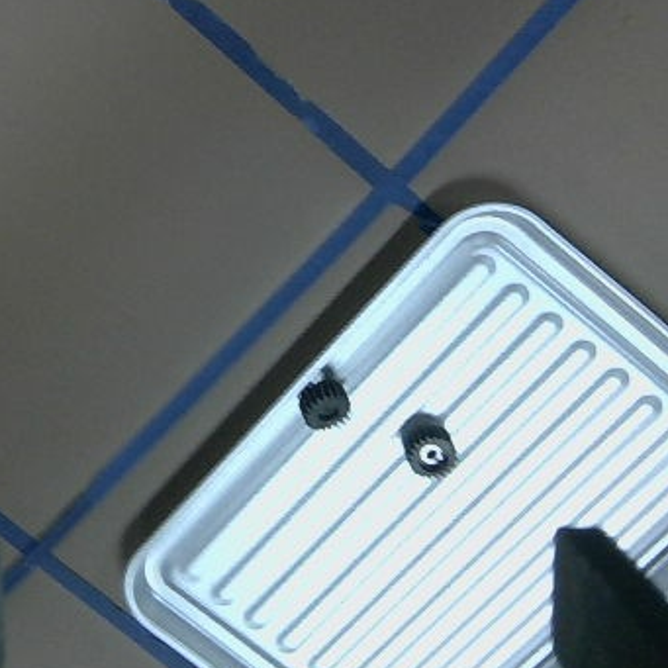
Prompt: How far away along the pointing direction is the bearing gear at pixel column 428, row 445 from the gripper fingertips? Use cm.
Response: ~24 cm.

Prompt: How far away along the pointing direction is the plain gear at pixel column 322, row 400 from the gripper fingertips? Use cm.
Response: ~24 cm.

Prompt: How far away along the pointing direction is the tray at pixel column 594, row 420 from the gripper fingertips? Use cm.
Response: ~24 cm.

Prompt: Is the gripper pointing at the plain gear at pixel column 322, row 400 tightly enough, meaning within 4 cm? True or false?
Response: False.

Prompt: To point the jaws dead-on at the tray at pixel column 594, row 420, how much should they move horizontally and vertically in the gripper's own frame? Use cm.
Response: 16 cm right / 6 cm down.

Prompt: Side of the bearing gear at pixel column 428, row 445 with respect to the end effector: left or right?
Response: Right.

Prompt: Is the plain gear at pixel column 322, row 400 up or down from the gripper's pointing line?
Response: Down.

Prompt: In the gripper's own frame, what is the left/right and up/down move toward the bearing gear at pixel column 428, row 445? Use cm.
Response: 9 cm right / 7 cm down.

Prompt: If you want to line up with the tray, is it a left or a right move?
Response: Right.

